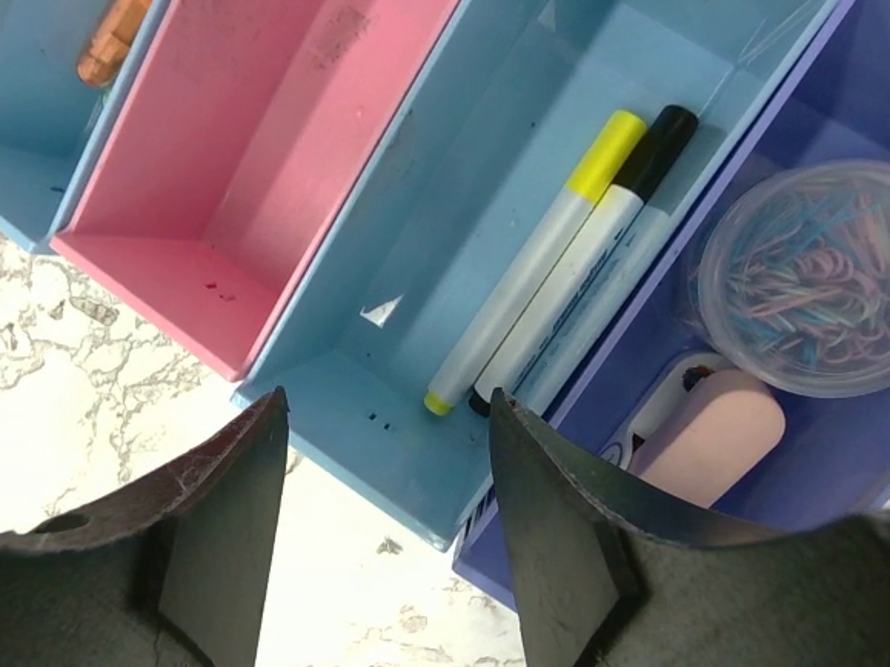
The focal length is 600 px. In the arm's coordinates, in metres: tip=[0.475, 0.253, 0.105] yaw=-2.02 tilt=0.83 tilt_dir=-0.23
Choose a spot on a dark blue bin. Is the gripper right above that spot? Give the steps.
Dark blue bin: at (860, 109)
Going straight down, the gripper lands at: (436, 369)
Error right in the picture ≈ 0.128 m
Error up in the picture ≈ 0.080 m
Picture right, in the arm's axes = (cos(yaw), sin(yaw)) = (cos(-2.02), sin(-2.02)) = (-0.434, -0.901)
Picture up, in the arm's axes = (-sin(yaw), cos(yaw)) = (0.901, -0.434)
Move = error right × picture right + error up × picture up = 0.128 × (-0.434, -0.901) + 0.080 × (0.901, -0.434) = (0.017, -0.150) m
New position = tip + move = (0.475, 0.253) + (0.017, -0.150) = (0.492, 0.103) m
Length of the move = √(0.017² + (-0.150)²) = 0.151 m
Lined up (within 0.02 m)? 0.151 ≥ 0.02, so no
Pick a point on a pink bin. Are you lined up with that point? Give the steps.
Pink bin: at (262, 126)
Going straight down, the gripper lands at: (436, 369)
Error right in the picture ≈ -0.070 m
Error up in the picture ≈ 0.094 m
Picture right, in the arm's axes = (cos(yaw), sin(yaw)) = (cos(-2.02), sin(-2.02)) = (-0.434, -0.901)
Picture up, in the arm's axes = (-sin(yaw), cos(yaw)) = (0.901, -0.434)
Move = error right × picture right + error up × picture up = -0.070 × (-0.434, -0.901) + 0.094 × (0.901, -0.434) = (0.115, 0.022) m
New position = tip + move = (0.475, 0.253) + (0.115, 0.022) = (0.590, 0.275) m
Length of the move = √(0.115² + 0.022²) = 0.117 m
Lined up (within 0.02 m)? 0.117 ≥ 0.02, so no
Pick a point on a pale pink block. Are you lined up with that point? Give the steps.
Pale pink block: at (713, 440)
Going straight down, the gripper lands at: (436, 369)
Error right in the picture ≈ 0.087 m
Error up in the picture ≈ -0.014 m
Picture right, in the arm's axes = (cos(yaw), sin(yaw)) = (cos(-2.02), sin(-2.02)) = (-0.434, -0.901)
Picture up, in the arm's axes = (-sin(yaw), cos(yaw)) = (0.901, -0.434)
Move = error right × picture right + error up × picture up = 0.087 × (-0.434, -0.901) + (-0.014) × (0.901, -0.434) = (-0.050, -0.072) m
New position = tip + move = (0.475, 0.253) + (-0.050, -0.072) = (0.425, 0.181) m
Length of the move = √((-0.050)² + (-0.072)²) = 0.088 m
Lined up (within 0.02 m)? 0.088 ≥ 0.02, so no
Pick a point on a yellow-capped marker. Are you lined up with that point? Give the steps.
Yellow-capped marker: at (537, 263)
Going straight down, the gripper lands at: (436, 369)
Error right in the picture ≈ 0.036 m
Error up in the picture ≈ 0.037 m
Picture right, in the arm's axes = (cos(yaw), sin(yaw)) = (cos(-2.02), sin(-2.02)) = (-0.434, -0.901)
Picture up, in the arm's axes = (-sin(yaw), cos(yaw)) = (0.901, -0.434)
Move = error right × picture right + error up × picture up = 0.036 × (-0.434, -0.901) + 0.037 × (0.901, -0.434) = (0.018, -0.048) m
New position = tip + move = (0.475, 0.253) + (0.018, -0.048) = (0.493, 0.205) m
Length of the move = √(0.018² + (-0.048)²) = 0.051 m
Lined up (within 0.02 m)? 0.051 ≥ 0.02, so no
